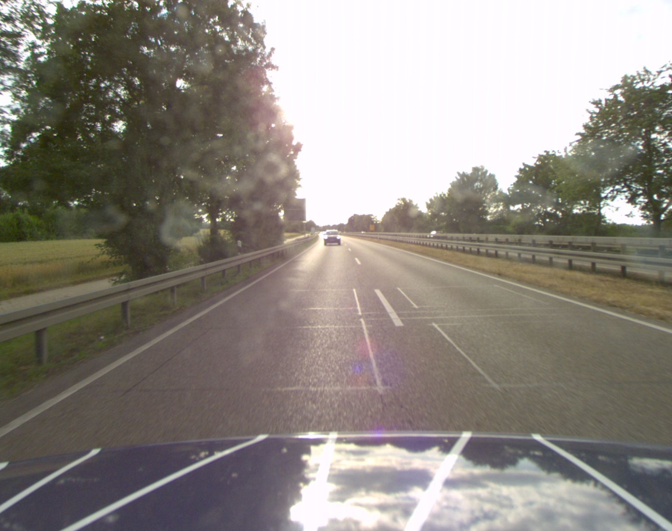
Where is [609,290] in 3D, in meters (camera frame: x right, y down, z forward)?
(6.91, 0.61, 10.15)

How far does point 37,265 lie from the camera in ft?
63.9

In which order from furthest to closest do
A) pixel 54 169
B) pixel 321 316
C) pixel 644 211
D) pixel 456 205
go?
pixel 456 205
pixel 644 211
pixel 54 169
pixel 321 316

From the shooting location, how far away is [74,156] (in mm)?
10486

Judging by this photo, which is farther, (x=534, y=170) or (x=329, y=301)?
(x=534, y=170)

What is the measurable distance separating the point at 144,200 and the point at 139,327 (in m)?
5.00

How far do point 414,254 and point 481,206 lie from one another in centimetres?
3745

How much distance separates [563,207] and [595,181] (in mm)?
14624

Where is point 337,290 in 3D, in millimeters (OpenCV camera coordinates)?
(31, 665, 11088)

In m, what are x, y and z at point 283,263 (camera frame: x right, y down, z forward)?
(-2.76, -0.14, 20.32)

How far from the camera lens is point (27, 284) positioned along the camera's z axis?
1720cm

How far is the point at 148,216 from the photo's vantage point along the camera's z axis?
11.5 metres

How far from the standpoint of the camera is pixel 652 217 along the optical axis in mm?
25736

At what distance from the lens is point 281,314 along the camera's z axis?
8.03 meters

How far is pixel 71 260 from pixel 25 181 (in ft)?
48.1

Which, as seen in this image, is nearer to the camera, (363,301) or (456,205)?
(363,301)

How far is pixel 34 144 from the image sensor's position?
1278 cm

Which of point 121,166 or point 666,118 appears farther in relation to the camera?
point 666,118

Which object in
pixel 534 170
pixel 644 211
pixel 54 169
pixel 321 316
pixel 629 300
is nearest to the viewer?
pixel 321 316

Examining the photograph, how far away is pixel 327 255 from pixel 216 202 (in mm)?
8041

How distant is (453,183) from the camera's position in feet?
195

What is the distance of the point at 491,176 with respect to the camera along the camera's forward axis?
5654cm

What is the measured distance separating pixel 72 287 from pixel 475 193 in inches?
2029
